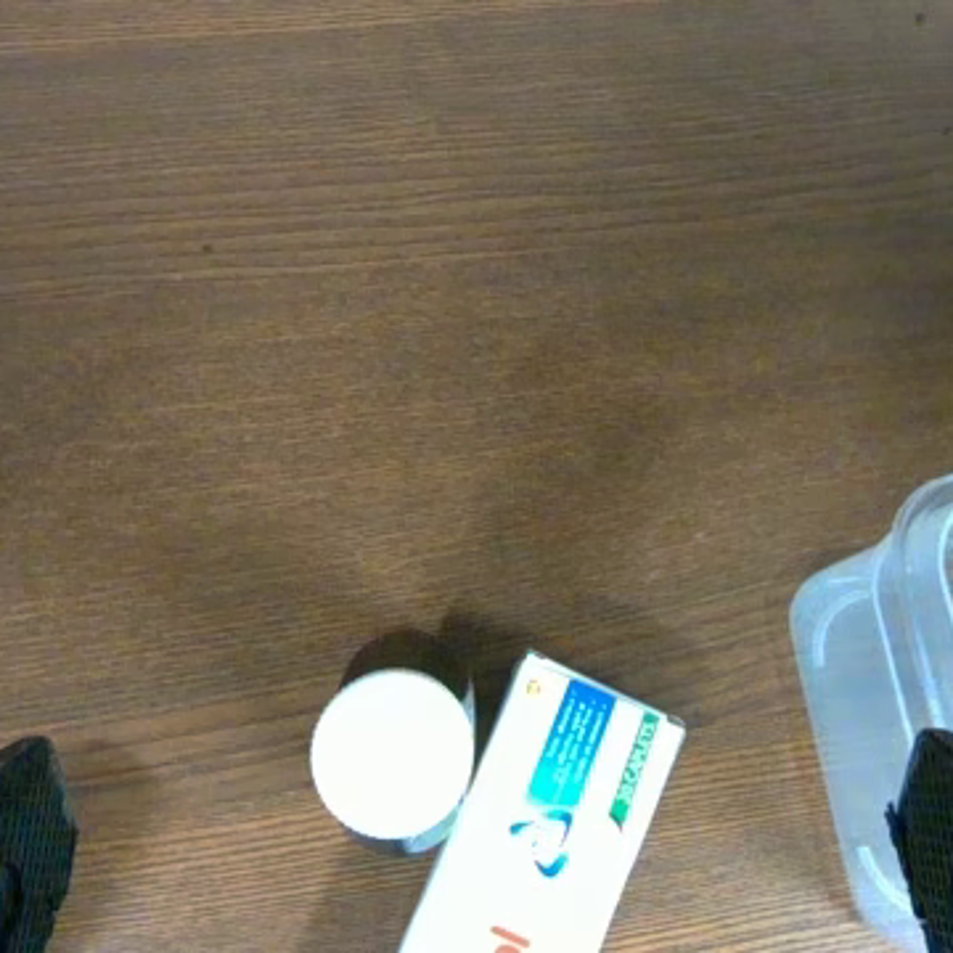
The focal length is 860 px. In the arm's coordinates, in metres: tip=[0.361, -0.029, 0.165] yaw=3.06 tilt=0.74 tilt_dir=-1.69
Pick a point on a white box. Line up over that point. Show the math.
White box: pixel (557, 808)
Going straight down, the gripper lands at: (471, 762)
Error right in the image ≈ 0.024 m
Error up in the image ≈ -0.014 m
Image right, in the arm's axes = (cos(yaw), sin(yaw)) = (cos(3.06), sin(3.06)) = (-0.997, 0.082)
Image up, in the arm's axes = (-sin(yaw), cos(yaw)) = (-0.082, -0.997)
Move = error right * image right + error up * image up = 0.024 * (-0.997, 0.082) + (-0.014) * (-0.082, -0.997) = (-0.023, 0.016) m
New position = tip + move = (0.361, -0.029) + (-0.023, 0.016) = (0.338, -0.013) m
Distance to move = sqrt((-0.023)^2 + 0.016^2) = 0.028 m
Already lined up (within 0.02 m)? 0.028 >= 0.02, so no
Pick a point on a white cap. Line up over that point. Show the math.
White cap: pixel (393, 731)
Going straight down, the gripper lands at: (471, 762)
Error right in the image ≈ -0.015 m
Error up in the image ≈ 0.006 m
Image right, in the arm's axes = (cos(yaw), sin(yaw)) = (cos(3.06), sin(3.06)) = (-0.997, 0.082)
Image up, in the arm's axes = (-sin(yaw), cos(yaw)) = (-0.082, -0.997)
Move = error right * image right + error up * image up = -0.015 * (-0.997, 0.082) + 0.006 * (-0.082, -0.997) = (0.014, -0.007) m
New position = tip + move = (0.361, -0.029) + (0.014, -0.007) = (0.375, -0.036) m
Distance to move = sqrt(0.014^2 + (-0.007)^2) = 0.016 m
Already lined up (within 0.02 m)? 0.016 < 0.02, so yes
